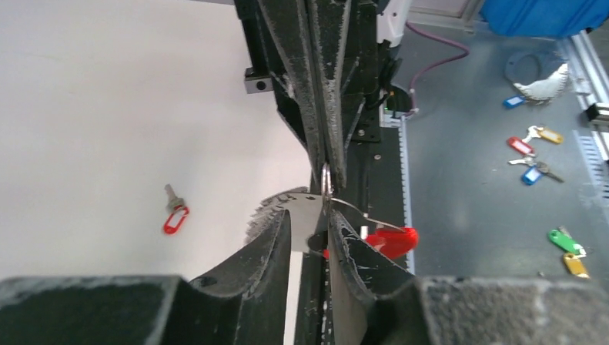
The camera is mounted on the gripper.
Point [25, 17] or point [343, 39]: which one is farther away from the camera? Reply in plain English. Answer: From the camera's viewpoint, the farther of point [25, 17] and point [343, 39] is point [25, 17].
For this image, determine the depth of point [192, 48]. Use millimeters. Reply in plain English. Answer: Along the camera's viewing axis, point [192, 48] is 680 mm out.
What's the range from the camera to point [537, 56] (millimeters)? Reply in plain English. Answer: Point [537, 56] appears at a camera distance of 720 mm.
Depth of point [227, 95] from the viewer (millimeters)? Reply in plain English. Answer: Relative to the camera, point [227, 95] sits at a depth of 624 mm.
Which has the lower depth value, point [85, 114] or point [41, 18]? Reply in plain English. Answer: Depth-wise, of point [85, 114] and point [41, 18], the nearer is point [85, 114].
